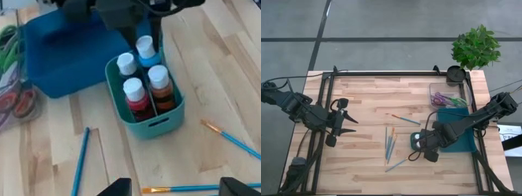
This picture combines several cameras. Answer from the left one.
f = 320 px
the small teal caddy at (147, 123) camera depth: 18 in
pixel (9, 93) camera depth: 23 in
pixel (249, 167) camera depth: 17 in
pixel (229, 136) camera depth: 18 in
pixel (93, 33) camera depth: 28 in
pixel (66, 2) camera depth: 18 in
